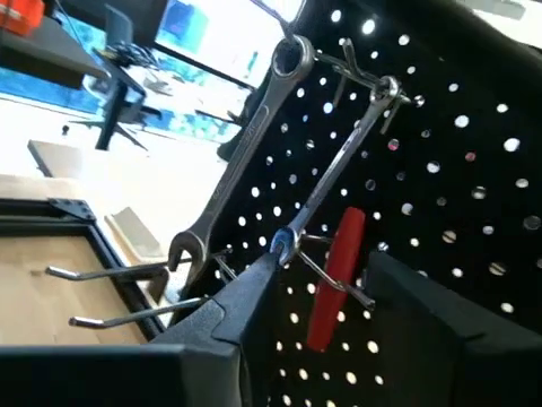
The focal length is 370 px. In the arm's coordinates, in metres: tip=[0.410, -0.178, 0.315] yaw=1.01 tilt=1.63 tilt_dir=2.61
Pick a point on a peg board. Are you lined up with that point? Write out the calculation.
Peg board: pixel (510, 170)
Spot straight below the gripper: below the image
Offset right in the image ≈ 0.070 m
Offset up in the image ≈ 0.062 m
Image right, in the arm's axes = (cos(yaw), sin(yaw)) = (cos(1.01), sin(1.01)) = (0.532, 0.847)
Image up, in the arm's axes = (-sin(yaw), cos(yaw)) = (-0.847, 0.532)
Move = offset right · image right + offset up · image up = 0.070 · (0.532, 0.847) + 0.062 · (-0.847, 0.532) = (-0.015, 0.092) m
New position = tip + move = (0.410, -0.178) + (-0.015, 0.092) = (0.395, -0.086) m
Distance to move = √((-0.015)² + 0.092²) = 0.093 m
Lined up (within 0.02 m)? 0.093 ≥ 0.02, so no
